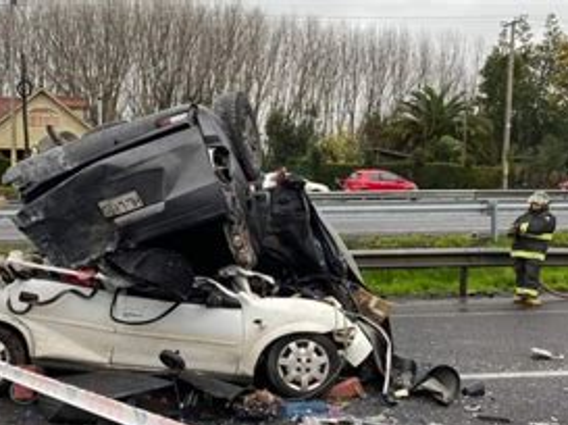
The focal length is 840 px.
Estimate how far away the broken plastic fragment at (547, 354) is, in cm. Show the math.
Opposite edges: (530, 352), (564, 356)
Real size ≈ 26.6 cm
Size in the image = sqrt((564 - 530)^2 + (356 - 352)^2) = 34 px
Distance = focal length * real size / size in the image = 840 * 26.6 / 34 = 657.2 cm
